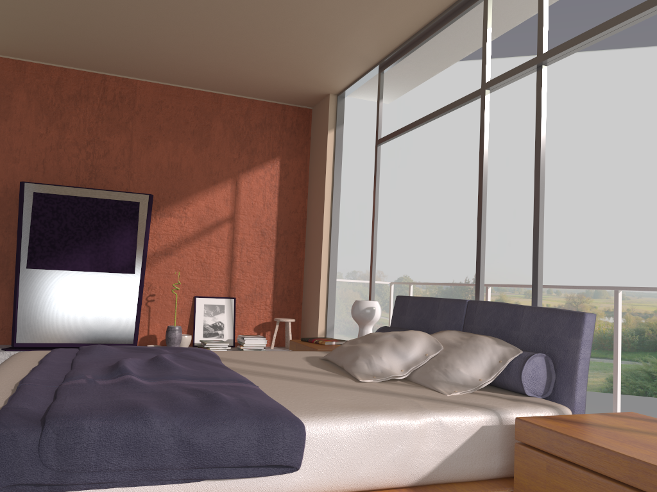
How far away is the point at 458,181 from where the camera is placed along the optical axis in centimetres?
2265

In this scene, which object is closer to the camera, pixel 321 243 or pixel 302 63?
pixel 302 63

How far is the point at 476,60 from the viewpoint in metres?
22.8

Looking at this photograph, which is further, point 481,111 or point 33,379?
point 481,111

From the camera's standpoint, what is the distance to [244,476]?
1.71 meters

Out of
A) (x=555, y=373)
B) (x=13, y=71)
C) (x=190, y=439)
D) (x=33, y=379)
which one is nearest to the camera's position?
(x=190, y=439)

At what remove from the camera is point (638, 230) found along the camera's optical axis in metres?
20.5

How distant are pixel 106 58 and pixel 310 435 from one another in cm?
505

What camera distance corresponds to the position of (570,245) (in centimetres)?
2117

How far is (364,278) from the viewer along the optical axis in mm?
23507

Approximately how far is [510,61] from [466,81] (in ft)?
5.96

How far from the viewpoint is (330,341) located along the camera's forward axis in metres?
4.24

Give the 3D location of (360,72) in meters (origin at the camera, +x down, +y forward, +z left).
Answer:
(-1.74, 5.72, -0.33)

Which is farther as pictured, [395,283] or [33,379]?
[395,283]

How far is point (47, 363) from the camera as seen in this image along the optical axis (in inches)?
101

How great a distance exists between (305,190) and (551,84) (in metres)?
18.3

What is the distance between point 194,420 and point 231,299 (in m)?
4.79

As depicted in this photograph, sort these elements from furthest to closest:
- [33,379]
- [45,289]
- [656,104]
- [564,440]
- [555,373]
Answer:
1. [656,104]
2. [45,289]
3. [555,373]
4. [33,379]
5. [564,440]

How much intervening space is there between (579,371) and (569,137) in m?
21.3

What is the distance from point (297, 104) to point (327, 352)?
3973 mm

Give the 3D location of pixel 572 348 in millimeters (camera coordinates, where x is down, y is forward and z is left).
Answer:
(435, 2402, -1031)

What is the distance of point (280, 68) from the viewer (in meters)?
5.70

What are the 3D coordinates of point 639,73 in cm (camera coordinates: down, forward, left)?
(-636, 2093, -1144)
